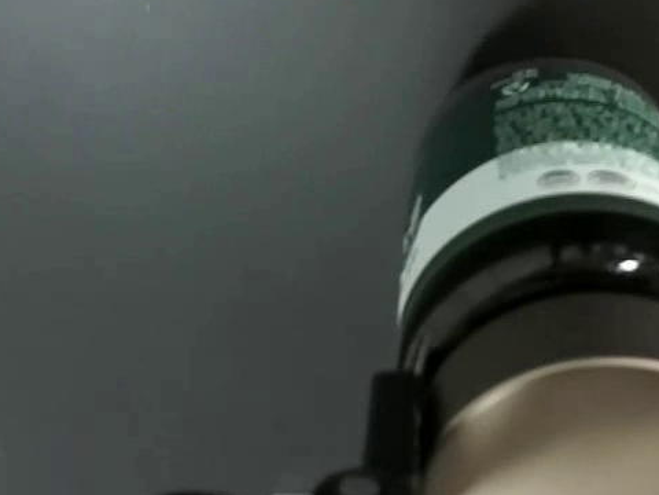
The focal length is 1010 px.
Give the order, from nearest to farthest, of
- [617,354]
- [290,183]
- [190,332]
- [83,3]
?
1. [617,354]
2. [83,3]
3. [290,183]
4. [190,332]

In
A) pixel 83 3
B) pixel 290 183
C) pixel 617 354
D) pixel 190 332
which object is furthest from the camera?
pixel 190 332

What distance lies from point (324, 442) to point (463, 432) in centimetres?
19.5

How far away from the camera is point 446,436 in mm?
148

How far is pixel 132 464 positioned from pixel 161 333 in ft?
0.207

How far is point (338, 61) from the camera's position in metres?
0.260

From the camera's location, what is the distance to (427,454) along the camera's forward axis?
151mm

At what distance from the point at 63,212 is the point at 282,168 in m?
0.066

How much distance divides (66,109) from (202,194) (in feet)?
0.137

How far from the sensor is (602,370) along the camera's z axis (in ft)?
0.460

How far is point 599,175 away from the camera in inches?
7.25

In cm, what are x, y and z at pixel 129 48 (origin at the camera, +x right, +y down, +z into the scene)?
(-5.0, -5.0, 26.6)

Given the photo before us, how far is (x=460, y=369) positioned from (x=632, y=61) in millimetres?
126

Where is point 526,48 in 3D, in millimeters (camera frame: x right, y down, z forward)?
(49, -49, 251)

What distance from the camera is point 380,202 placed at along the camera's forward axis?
0.923 feet

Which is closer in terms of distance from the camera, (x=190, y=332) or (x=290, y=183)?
(x=290, y=183)

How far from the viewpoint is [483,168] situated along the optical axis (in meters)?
0.200

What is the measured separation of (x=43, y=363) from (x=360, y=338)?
0.343ft

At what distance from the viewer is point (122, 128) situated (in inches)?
10.98

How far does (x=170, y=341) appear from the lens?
0.320 m

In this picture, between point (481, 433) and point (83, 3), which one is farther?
point (83, 3)

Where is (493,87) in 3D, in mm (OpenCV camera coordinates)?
(38, -37, 232)

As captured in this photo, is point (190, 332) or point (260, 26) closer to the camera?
point (260, 26)
